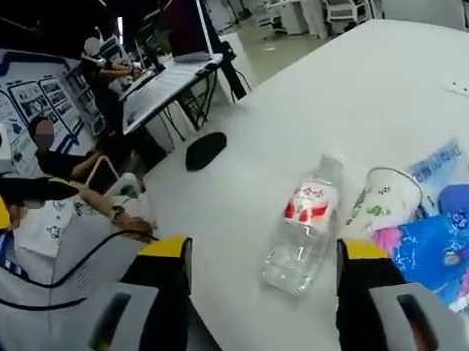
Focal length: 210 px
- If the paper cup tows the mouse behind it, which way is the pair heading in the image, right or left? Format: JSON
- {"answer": "right"}
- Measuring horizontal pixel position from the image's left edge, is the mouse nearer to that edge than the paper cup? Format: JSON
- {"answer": "yes"}
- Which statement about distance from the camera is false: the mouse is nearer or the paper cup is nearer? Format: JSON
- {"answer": "the mouse is nearer"}
